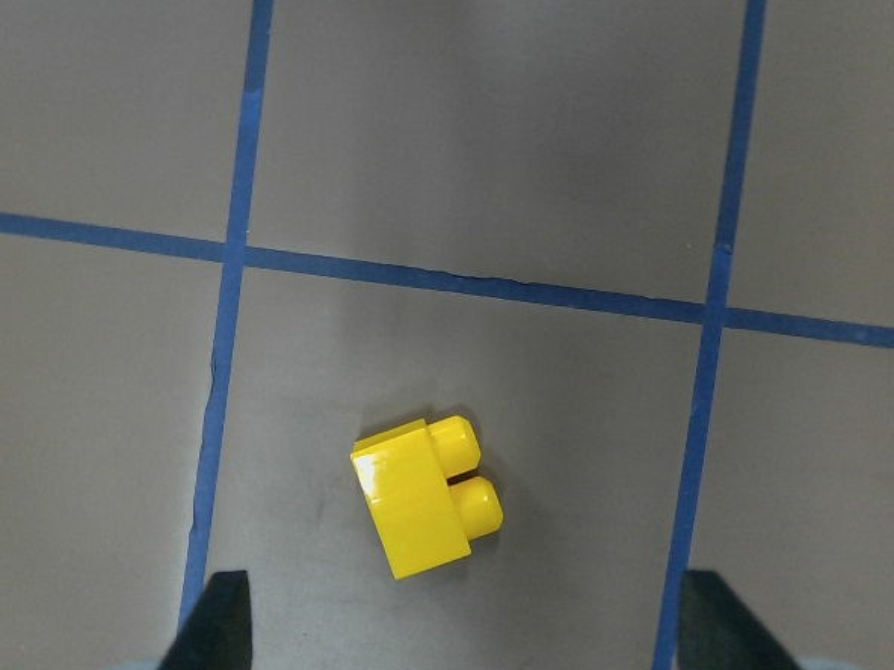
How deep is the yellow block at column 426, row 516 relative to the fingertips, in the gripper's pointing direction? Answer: 0.154 m
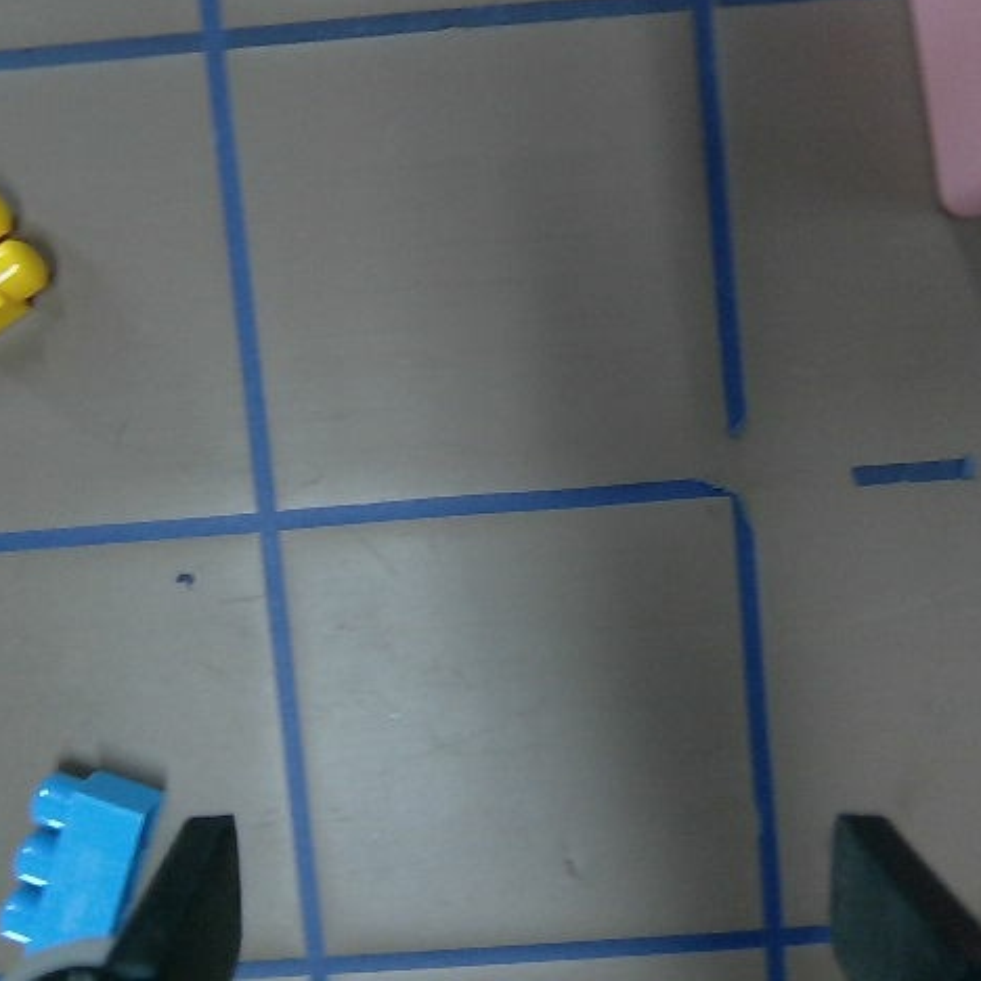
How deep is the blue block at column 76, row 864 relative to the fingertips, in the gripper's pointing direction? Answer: 0.308 m
